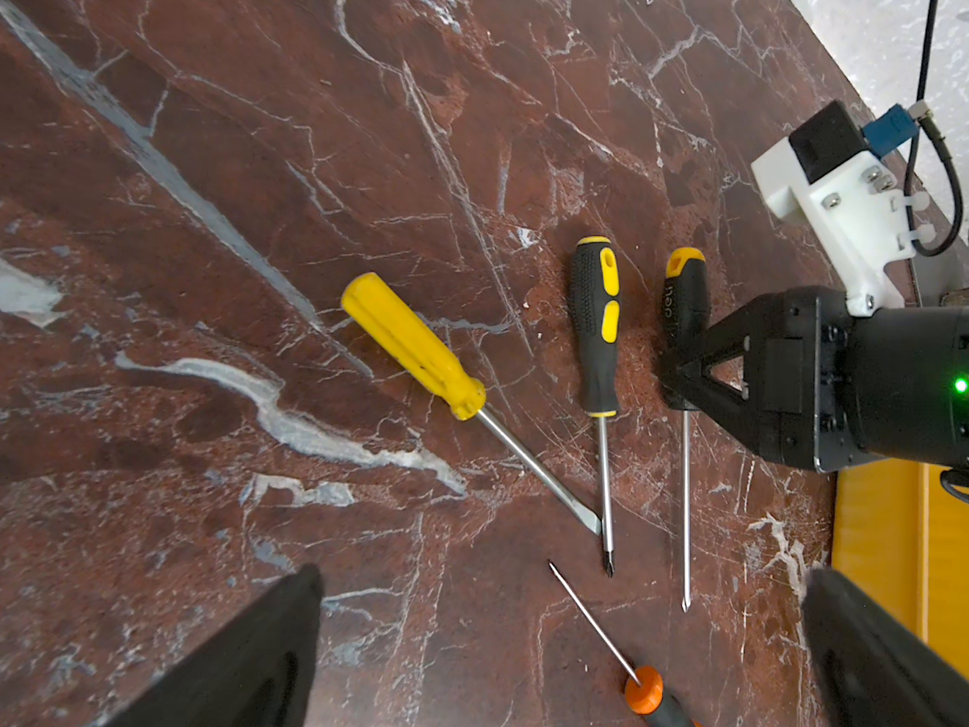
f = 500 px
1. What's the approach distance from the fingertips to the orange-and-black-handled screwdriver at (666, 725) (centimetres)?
6.3
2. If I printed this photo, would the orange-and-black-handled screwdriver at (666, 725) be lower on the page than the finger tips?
yes
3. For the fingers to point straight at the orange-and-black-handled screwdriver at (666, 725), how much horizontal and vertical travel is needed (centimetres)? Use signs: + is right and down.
(5.1, 17.7)
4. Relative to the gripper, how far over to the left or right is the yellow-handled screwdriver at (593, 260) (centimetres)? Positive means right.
1.8
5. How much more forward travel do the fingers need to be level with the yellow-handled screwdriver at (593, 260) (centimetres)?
16.5
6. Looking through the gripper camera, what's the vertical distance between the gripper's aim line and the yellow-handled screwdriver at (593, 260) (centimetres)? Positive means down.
-0.2
